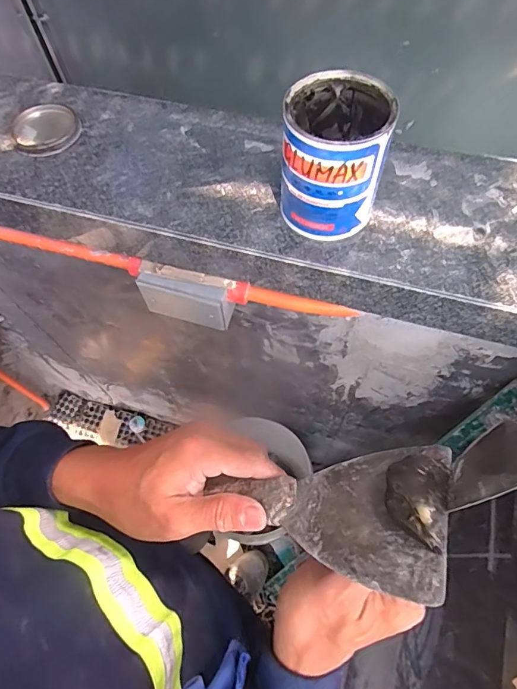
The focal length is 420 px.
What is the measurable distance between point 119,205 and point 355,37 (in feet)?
1.409

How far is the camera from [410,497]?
8.64 inches

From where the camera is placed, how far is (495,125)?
2.195 ft

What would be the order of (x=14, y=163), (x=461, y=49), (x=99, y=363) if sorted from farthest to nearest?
1. (x=99, y=363)
2. (x=461, y=49)
3. (x=14, y=163)

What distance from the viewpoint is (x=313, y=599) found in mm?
236

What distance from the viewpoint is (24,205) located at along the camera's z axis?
0.520m

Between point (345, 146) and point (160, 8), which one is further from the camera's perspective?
point (160, 8)

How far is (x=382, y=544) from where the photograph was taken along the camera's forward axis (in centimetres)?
21.7

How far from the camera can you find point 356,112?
0.435 m

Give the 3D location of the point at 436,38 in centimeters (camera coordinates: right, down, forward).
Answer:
(24.6, -42.2, 59.6)

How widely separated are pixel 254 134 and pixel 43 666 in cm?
55.7

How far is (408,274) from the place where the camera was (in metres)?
0.441

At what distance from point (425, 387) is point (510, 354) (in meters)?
0.167

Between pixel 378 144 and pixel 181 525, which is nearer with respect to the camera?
pixel 181 525

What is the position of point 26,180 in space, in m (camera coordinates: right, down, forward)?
(-0.286, -0.202, 0.525)

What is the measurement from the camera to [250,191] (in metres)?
0.504

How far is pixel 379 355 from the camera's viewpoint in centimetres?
62.3

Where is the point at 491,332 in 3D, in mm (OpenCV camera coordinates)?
(253, -13, 460)

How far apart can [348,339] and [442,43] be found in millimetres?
430

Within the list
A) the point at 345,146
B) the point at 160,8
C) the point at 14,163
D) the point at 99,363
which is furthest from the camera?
the point at 99,363

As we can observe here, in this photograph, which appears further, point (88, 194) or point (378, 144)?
point (88, 194)

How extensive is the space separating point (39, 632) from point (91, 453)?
11.5cm

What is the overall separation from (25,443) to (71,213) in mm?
304
